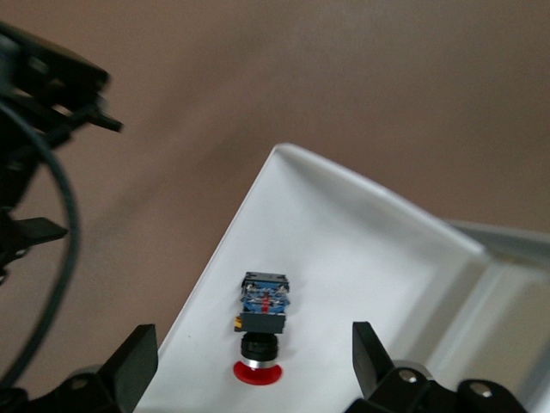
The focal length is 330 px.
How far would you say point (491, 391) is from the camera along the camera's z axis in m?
0.093

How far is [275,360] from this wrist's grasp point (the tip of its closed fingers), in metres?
0.130

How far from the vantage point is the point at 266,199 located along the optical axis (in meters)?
0.270

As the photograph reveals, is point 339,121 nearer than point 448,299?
No

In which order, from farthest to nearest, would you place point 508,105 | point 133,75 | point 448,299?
point 508,105 > point 133,75 > point 448,299

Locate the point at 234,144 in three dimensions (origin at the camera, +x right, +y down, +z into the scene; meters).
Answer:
(-0.053, -0.078, 0.411)

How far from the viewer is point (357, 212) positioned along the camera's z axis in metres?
0.264

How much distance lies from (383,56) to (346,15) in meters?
0.067

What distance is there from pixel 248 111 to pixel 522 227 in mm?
392

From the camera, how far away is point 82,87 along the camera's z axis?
20.2 centimetres

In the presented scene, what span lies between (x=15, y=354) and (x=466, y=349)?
0.512m

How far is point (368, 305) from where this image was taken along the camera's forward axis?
0.289 meters

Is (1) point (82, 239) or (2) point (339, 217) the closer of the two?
(2) point (339, 217)

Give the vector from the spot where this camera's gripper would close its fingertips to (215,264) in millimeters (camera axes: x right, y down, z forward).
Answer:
(-39, -14, 106)

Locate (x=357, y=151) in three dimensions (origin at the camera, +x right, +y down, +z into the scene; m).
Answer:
(0.102, -0.071, 0.420)

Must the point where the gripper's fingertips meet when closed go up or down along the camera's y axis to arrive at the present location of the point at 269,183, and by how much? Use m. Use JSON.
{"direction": "up", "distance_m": 0.079}

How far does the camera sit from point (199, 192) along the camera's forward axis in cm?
41.3

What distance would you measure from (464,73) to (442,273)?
0.288 meters

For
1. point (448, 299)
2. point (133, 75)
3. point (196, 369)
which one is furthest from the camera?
point (133, 75)

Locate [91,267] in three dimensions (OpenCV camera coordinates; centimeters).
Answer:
(-23.3, 7.4, 41.5)

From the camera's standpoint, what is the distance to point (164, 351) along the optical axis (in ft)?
0.889

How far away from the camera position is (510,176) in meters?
0.433

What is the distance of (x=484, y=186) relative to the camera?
1.420 feet

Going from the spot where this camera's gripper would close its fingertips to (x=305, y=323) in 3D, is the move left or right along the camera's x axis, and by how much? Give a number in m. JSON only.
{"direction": "right", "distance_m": 0.036}

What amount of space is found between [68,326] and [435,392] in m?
0.459

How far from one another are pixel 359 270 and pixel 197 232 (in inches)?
8.61

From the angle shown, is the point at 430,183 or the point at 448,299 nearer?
the point at 448,299
